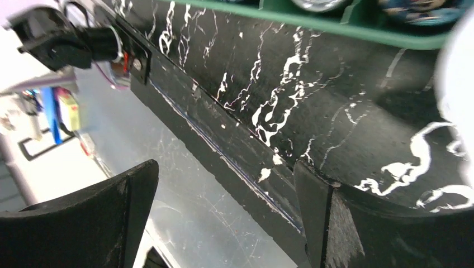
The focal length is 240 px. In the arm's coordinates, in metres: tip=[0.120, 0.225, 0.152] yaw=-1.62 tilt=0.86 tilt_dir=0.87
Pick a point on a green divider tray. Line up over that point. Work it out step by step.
Green divider tray: pixel (358, 22)
Where the gripper would land: (321, 114)
Error right in the image ≈ 0.042 m
Error up in the image ≈ 0.082 m
Image right, in the arm's axes = (cos(yaw), sin(yaw)) = (cos(-1.62), sin(-1.62)) = (-0.049, -0.999)
Image up, in the arm's axes = (-sin(yaw), cos(yaw)) = (0.999, -0.049)
Move = error right × image right + error up × image up = 0.042 × (-0.049, -0.999) + 0.082 × (0.999, -0.049) = (0.080, -0.046) m
Target = tip + move = (0.120, 0.225) + (0.080, -0.046) = (0.200, 0.179) m
Distance to move = √(0.080² + (-0.046)²) = 0.092 m
Already lined up (within 0.02 m)? 0.092 ≥ 0.02, so no
